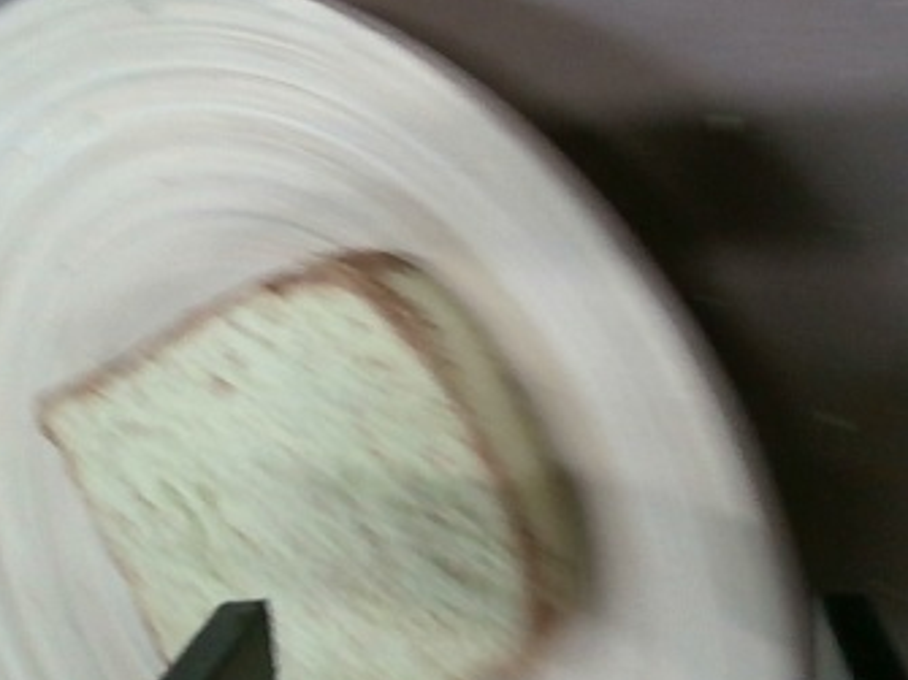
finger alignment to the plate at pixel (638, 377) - Right: 16 millimetres / up: 29 millimetres.
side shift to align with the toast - Left: 60 millimetres.
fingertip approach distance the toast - 96 millimetres.
